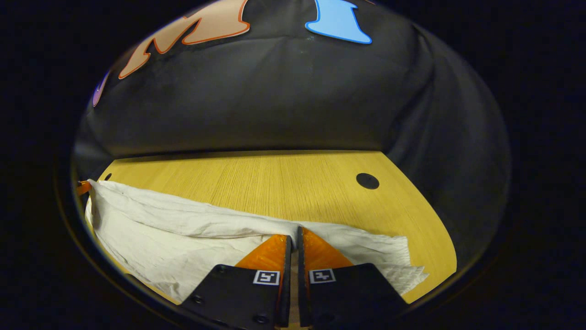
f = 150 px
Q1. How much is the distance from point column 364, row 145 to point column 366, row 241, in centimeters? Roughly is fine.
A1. The distance is about 25cm.

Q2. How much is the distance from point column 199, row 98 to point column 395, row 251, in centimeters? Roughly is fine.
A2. The distance is about 39cm.

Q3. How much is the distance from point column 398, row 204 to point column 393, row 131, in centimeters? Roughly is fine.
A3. The distance is about 21cm.

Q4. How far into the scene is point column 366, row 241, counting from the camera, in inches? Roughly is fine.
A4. Depth: 6in.

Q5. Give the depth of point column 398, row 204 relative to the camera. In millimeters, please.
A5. Somewhere near 217mm.

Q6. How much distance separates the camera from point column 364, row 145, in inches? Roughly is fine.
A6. That's 13in.

